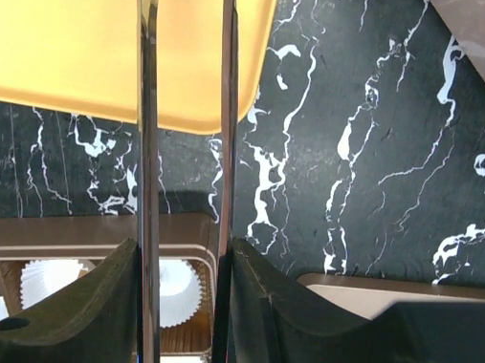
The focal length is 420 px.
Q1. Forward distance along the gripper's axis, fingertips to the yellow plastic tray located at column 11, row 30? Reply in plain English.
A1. About 182 millimetres along the axis.

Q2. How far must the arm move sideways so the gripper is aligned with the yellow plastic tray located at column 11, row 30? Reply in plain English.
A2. Should be 116 millimetres to the left.

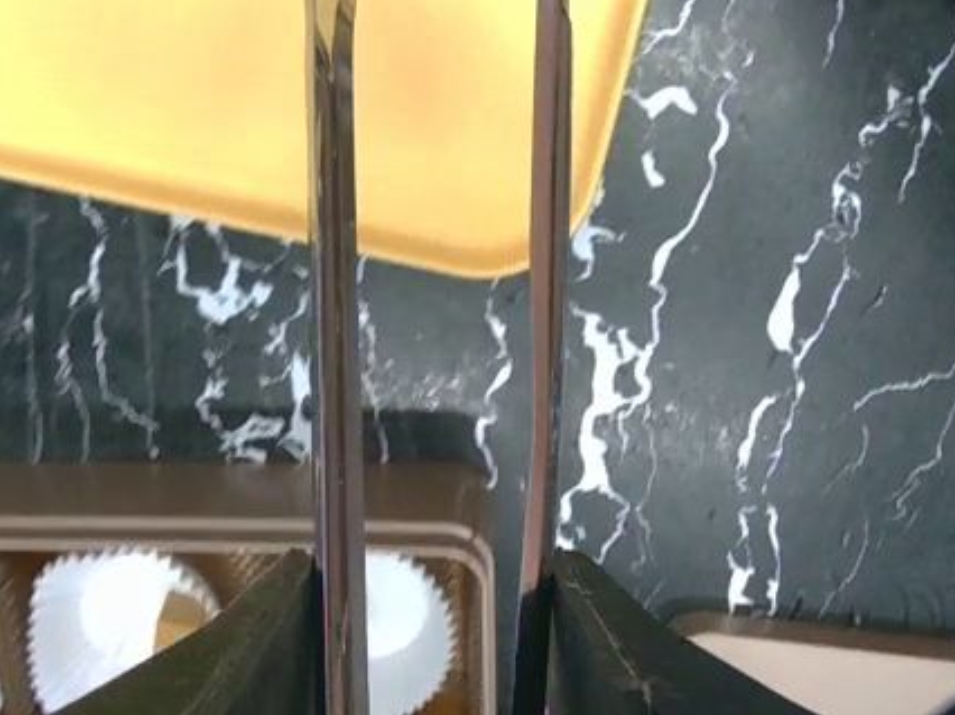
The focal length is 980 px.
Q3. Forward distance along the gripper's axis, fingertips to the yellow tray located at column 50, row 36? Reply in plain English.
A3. About 196 millimetres along the axis.

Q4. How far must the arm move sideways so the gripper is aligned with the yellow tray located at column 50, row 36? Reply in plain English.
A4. Should be 113 millimetres to the left.

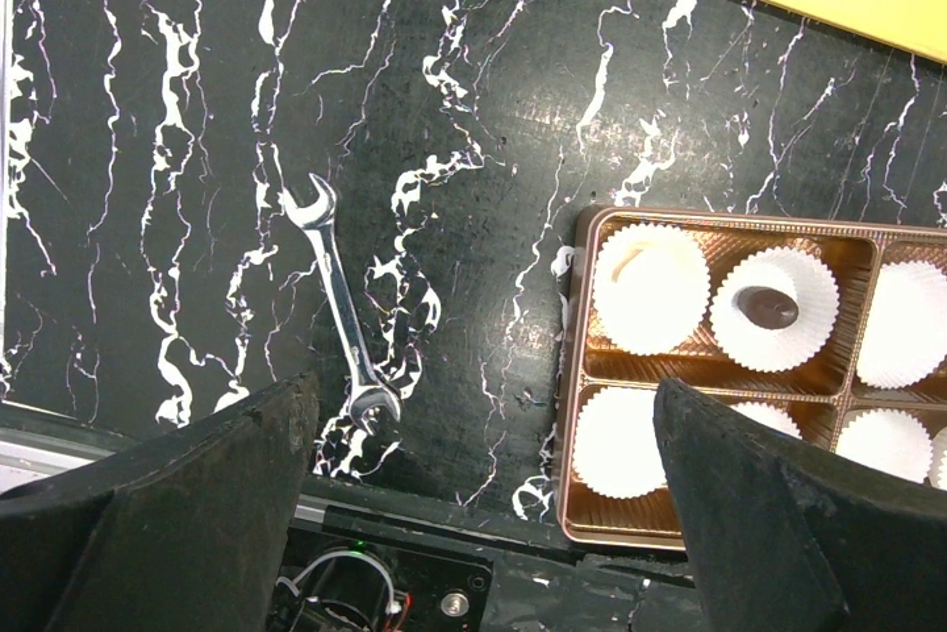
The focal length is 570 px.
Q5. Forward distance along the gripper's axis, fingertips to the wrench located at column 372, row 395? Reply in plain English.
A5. About 126 millimetres along the axis.

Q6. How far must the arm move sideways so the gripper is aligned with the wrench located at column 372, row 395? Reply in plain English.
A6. Should be 79 millimetres to the left.

